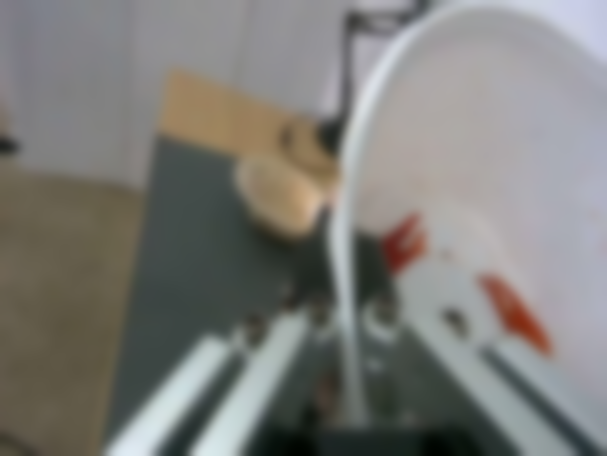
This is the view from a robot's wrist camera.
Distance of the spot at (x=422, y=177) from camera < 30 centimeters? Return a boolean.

true

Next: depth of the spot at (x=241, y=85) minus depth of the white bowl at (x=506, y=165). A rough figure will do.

By about 116 centimeters.

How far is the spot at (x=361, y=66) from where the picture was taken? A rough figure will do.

Close to 116 centimeters.

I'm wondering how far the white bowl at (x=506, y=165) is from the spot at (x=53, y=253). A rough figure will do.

Roughly 150 centimeters in a straight line.

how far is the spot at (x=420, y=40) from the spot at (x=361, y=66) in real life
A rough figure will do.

Around 110 centimeters.

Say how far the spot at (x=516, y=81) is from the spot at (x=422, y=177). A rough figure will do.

They're about 6 centimeters apart.

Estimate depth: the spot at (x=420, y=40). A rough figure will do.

Its depth is about 14 centimeters.

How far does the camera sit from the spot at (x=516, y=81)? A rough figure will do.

About 17 centimeters from the camera.

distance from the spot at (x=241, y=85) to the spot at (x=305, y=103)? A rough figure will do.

Roughly 30 centimeters in a straight line.

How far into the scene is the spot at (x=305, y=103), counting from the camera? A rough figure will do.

I'd estimate 144 centimeters.

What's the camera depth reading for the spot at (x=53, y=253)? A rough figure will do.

I'd estimate 119 centimeters.

